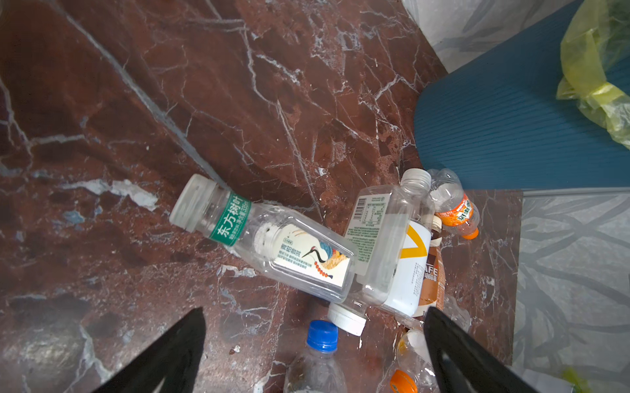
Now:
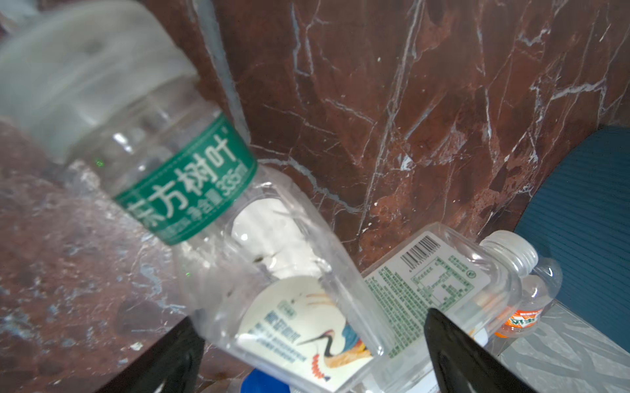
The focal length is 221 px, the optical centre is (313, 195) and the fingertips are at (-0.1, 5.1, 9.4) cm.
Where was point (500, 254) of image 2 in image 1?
[409, 183]
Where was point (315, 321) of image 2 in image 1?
[303, 243]
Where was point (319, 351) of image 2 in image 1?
[315, 259]
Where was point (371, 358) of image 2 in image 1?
[348, 259]
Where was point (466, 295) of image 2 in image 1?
[384, 209]
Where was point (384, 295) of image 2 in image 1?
[354, 240]
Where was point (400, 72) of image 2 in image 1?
[289, 138]
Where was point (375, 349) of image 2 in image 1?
[347, 253]
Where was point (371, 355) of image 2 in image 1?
[347, 257]
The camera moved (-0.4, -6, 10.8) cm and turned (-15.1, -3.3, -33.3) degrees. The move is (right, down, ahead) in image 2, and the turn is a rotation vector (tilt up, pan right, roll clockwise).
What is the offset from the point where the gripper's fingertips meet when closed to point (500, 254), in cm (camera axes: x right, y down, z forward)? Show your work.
Match in image 1: (409, 183)
Lens distortion: small
With the camera's turn undone = (409, 183) rotated by (15.1, 3.3, 33.3) degrees = (433, 187)
Disparity in x = 433 - 500 = -67 px
Pixels from centre = 433 - 313 = 120 px
Depth = (focal length · move right - pixels from centre · move ahead) / disparity = (221 · (-0.4) - 120 · 10.8) / (-67) = (-88.4 - 1296) / (-67) = -1384.4 / (-67) = 20.7 cm
Right of the camera ≈ 17.6 cm
Down from the camera ≈ 5.2 cm
Offset = (right, down, depth) - fingertips = (17.6, 5.2, 20.7) - (-0.1, 5.1, 9.4) = (17.7, 0.1, 11.3) cm
Is that point where the fingertips would close? no
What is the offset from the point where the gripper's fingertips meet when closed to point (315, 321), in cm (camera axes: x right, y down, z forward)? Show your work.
Match in image 1: (303, 243)
Lens distortion: small
With the camera's turn undone = (303, 243) rotated by (15.1, 3.3, 33.3) degrees = (307, 178)
Disparity in y = 178 - 321 = -143 px
Pixels from centre = 178 - 195 = -17 px
Depth = (focal length · move down - pixels from centre · move ahead) / disparity = (221 · (-6) - (-17) · 10.8) / (-143) = (-1326 - (-183.6)) / (-143) = -1142.4 / (-143) = 8.0 cm
Right of the camera ≈ 0.1 cm
Down from the camera ≈ 4.3 cm
Offset = (right, down, depth) - fingertips = (0.1, 4.3, 8.0) - (-0.1, 5.1, 9.4) = (0.2, -0.8, -1.4) cm
Is that point where the fingertips would close? maybe
